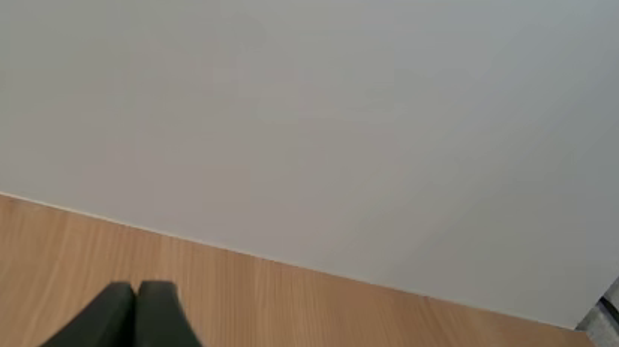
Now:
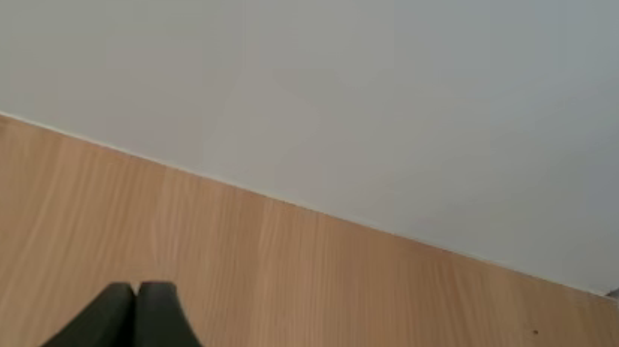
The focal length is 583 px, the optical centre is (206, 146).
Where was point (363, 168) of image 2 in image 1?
[337, 213]
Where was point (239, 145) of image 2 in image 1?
[227, 203]
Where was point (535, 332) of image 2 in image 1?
out of view
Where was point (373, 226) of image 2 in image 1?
[355, 278]
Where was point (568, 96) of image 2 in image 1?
[485, 117]
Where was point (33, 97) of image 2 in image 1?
[44, 175]
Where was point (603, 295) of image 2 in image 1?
[573, 329]
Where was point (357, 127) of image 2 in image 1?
[326, 170]
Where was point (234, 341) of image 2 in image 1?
out of view
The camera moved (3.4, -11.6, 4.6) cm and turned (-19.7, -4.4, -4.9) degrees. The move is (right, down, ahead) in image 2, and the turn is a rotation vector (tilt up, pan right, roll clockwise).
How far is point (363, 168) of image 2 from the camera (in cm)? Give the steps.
Match in image 1: (337, 213)
Lens distortion: small
Corrected for the turn = (337, 213) rotated by (19.7, 4.4, 4.9) degrees = (390, 23)
Disparity in y = 23 − 168 = -145 px
Pixels from centre = 23 − 146 = -123 px
Depth = (focal length × move down − pixels from centre × move ahead) ÷ disparity = (583 × (-11.6) − (-123) × 4.6) ÷ (-145) = (-6762.8 − (-565.8)) ÷ (-145) = -6197 ÷ (-145) = 42.7 cm
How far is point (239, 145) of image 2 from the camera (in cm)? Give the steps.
Match in image 1: (227, 203)
Lens distortion: small
Corrected for the turn = (227, 203) rotated by (19.7, 4.4, 4.9) degrees = (277, 3)
Disparity in y = 3 − 145 = -142 px
Pixels from centre = 3 − 146 = -143 px
Depth = (focal length × move down − pixels from centre × move ahead) ÷ disparity = (583 × (-11.6) − (-143) × 4.6) ÷ (-142) = (-6762.8 − (-657.8)) ÷ (-142) = -6105 ÷ (-142) = 43.0 cm
